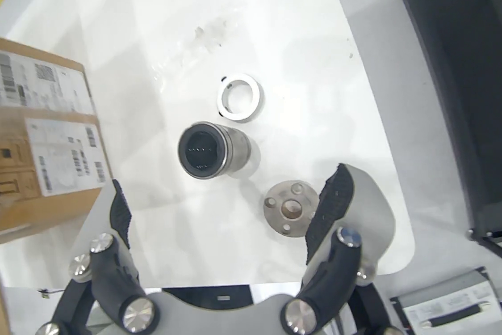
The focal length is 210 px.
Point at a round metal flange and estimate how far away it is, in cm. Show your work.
Pixel: (290, 204)
Endpoints: (277, 232), (300, 181)
Apparent size = sqrt((300 - 277)**2 + (232 - 181)**2) = 56 px
True size ~ 5.7 cm
Distance from the camera = focal length * true size / apparent size = 210 * 5.7 / 56 = 21.4 cm
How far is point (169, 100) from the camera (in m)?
0.283
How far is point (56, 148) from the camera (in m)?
0.272
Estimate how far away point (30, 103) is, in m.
0.259
